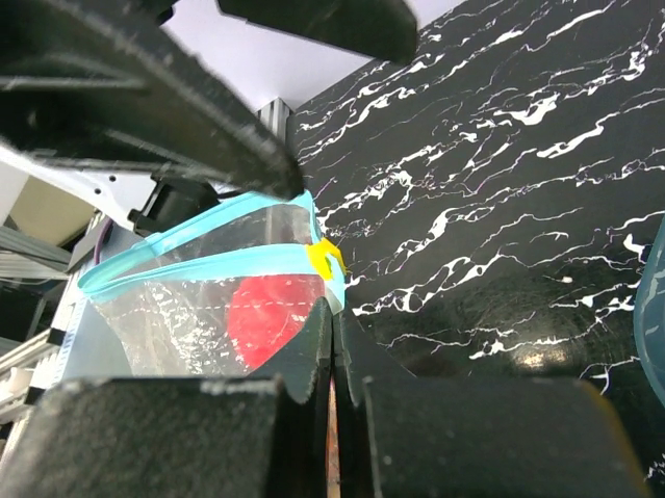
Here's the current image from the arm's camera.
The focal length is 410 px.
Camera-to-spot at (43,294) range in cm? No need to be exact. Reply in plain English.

Estimated at 266cm.

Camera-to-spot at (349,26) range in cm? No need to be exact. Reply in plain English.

Estimated at 13cm.

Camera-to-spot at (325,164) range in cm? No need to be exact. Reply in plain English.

Estimated at 53cm.

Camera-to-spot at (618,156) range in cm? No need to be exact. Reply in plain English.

Estimated at 32cm.

